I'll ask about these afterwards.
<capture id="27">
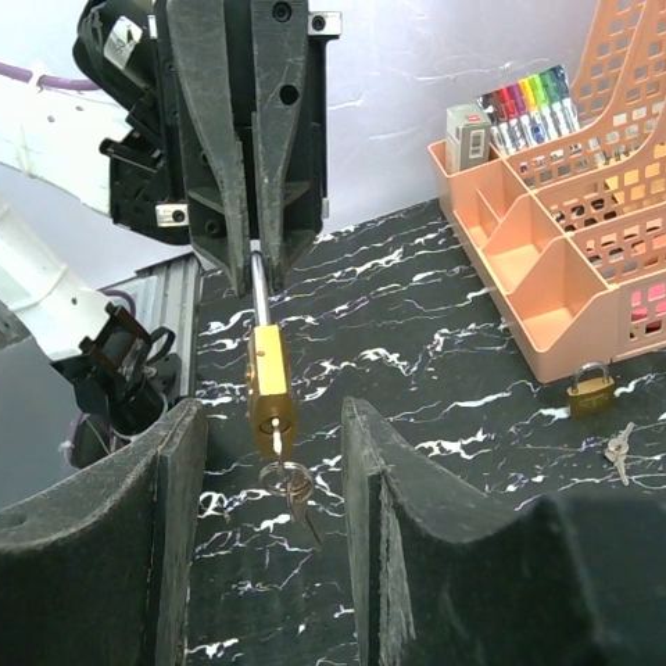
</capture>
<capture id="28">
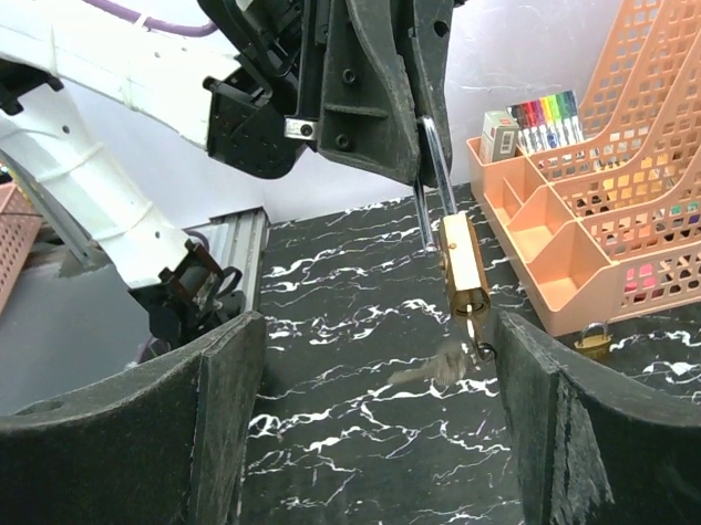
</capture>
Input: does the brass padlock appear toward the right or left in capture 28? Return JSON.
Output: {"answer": "right"}
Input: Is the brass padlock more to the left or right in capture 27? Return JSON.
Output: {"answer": "right"}
